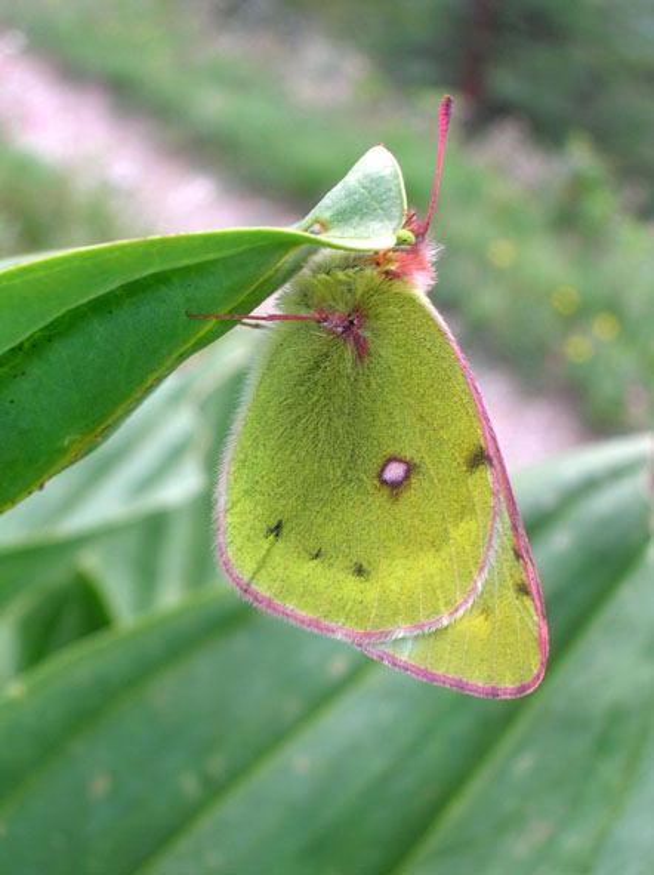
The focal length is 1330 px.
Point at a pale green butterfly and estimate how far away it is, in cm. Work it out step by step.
Location: (379, 480)
Edges: (317, 258), (446, 684)
Size in the image = √((446 - 317)² + (684 - 258)²) = 445 px
Actual size ≈ 2.3 cm
Distance = focal length · actual size / size in the image = 1330 · 2.3 / 445 = 6.9 cm
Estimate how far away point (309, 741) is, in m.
0.083
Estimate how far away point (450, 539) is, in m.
0.071
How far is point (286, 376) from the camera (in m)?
0.069
